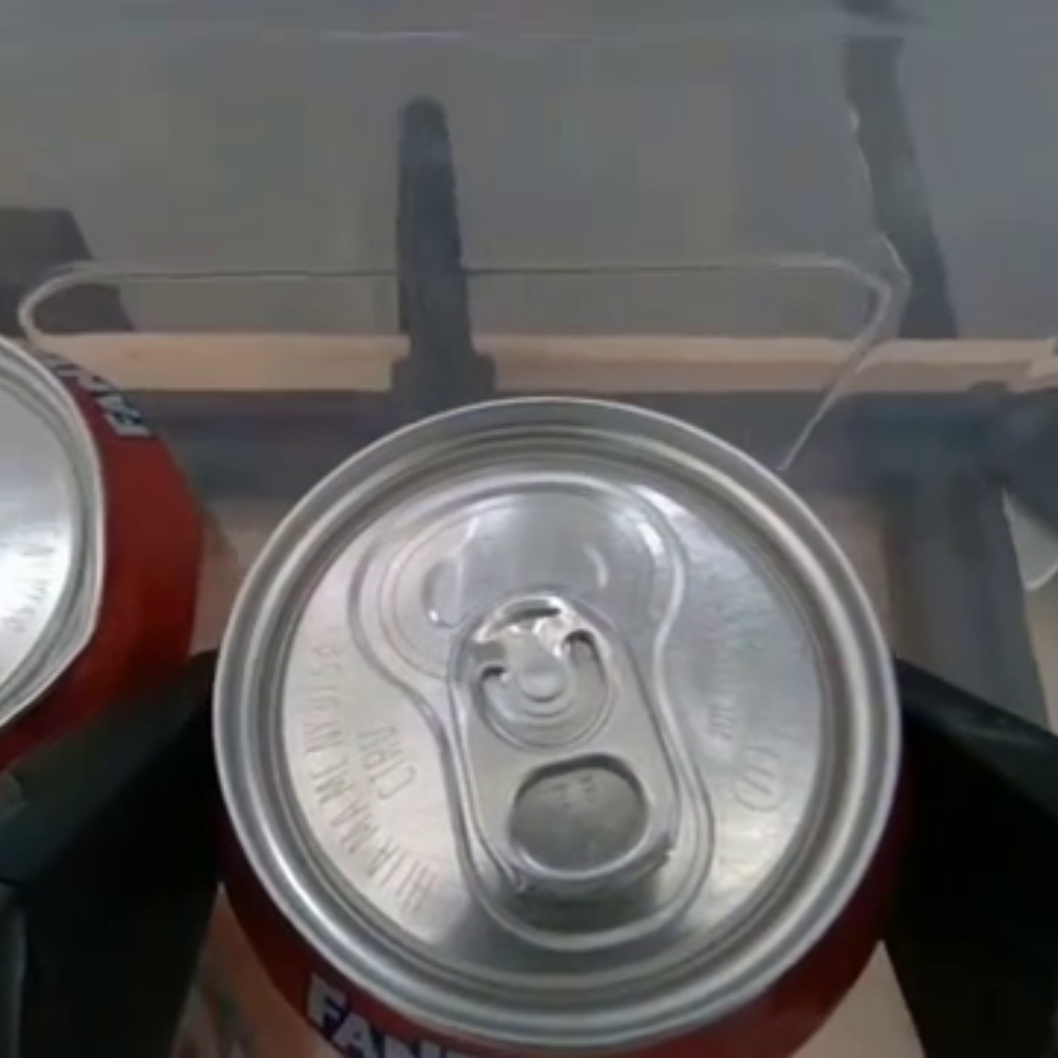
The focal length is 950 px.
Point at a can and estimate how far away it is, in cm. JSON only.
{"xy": [556, 703], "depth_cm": 7.6}
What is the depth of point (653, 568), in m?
0.082
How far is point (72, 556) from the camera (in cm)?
9.6
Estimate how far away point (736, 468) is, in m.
0.084
